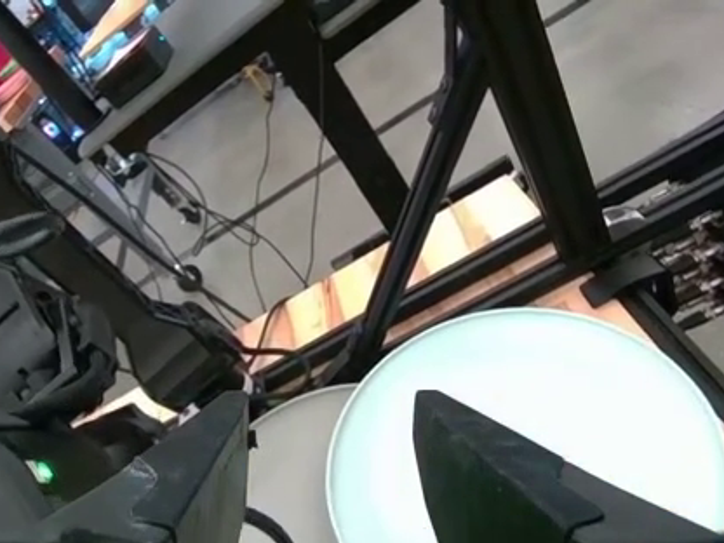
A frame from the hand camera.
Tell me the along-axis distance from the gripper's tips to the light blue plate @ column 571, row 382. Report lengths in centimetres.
That'd be 29.9cm.
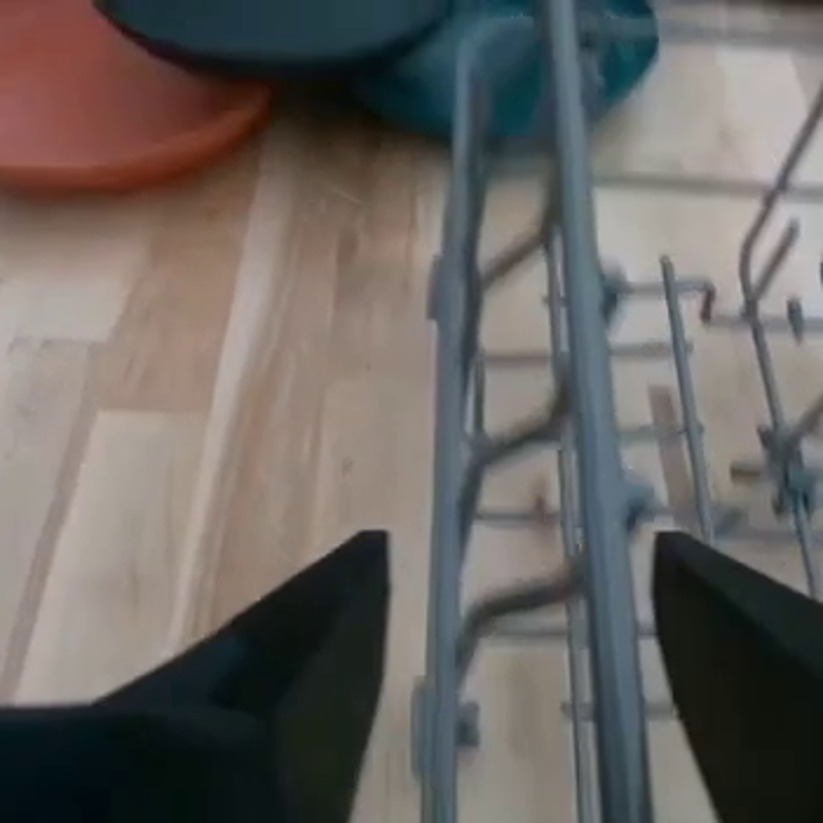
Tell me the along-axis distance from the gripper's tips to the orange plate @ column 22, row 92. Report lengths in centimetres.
That'd be 32.1cm.
